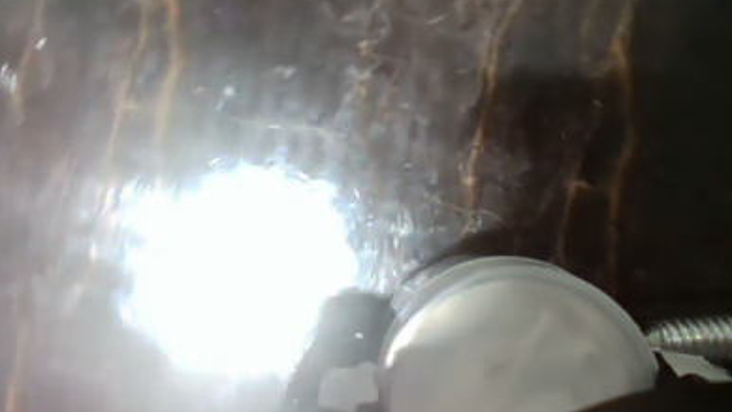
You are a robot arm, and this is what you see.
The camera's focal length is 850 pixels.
Distance between the surface at (185, 132) and the surface at (162, 275) please
Answer: They're about 1.8 inches apart.
Distance between the surface at (93, 143) and the surface at (164, 66) please
Answer: They're about 1.3 inches apart.
Distance between the surface at (364, 111) and the surface at (461, 108) please
Answer: They're about 1.2 inches apart.
From where this photo was taken, how far away is the surface at (461, 108)?
Answer: The camera is 10.7 inches from the surface at (461, 108).
Please tell me the depth of the surface at (168, 153) as seen from the camera.
Answer: About 10.7 inches from the camera.
depth of the surface at (93, 143)
Answer: Estimated at 10.7 inches.
How far does the surface at (364, 111) lie from the point of view of this shot?
Answer: The camera is 10.7 inches from the surface at (364, 111).
Tell me the distance from the viewpoint to the surface at (162, 275).
Answer: About 10.7 inches from the camera.
